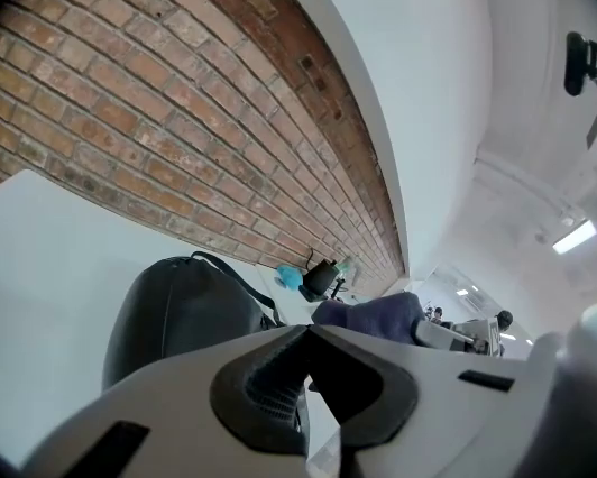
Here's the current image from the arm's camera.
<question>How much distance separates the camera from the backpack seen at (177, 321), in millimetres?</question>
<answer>153 mm</answer>
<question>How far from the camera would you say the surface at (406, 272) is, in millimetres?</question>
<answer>2357 mm</answer>
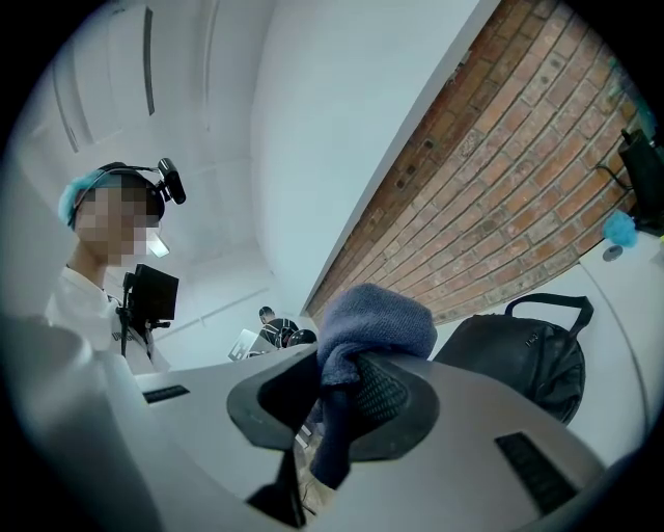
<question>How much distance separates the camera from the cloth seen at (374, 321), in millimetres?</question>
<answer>87 mm</answer>
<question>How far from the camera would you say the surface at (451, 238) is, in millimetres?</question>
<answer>514 mm</answer>
